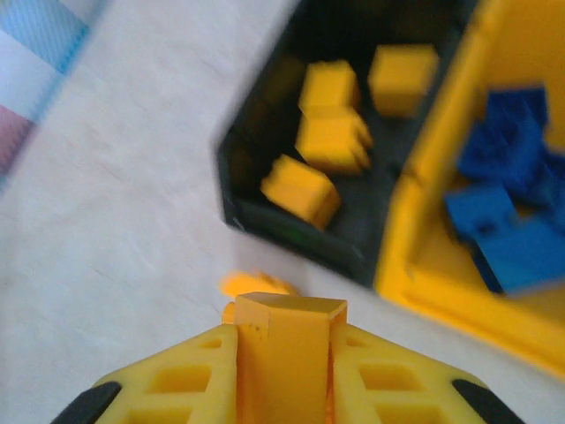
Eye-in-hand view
> Find the depth of pixel (x=505, y=378).
19 cm
> Compare the depth of the yellow brick seen at (x=287, y=354) and pixel (x=395, y=245). Which is farther?
pixel (x=395, y=245)
> Please tell me the depth of pixel (x=515, y=206) as seen from the camera.
20 cm
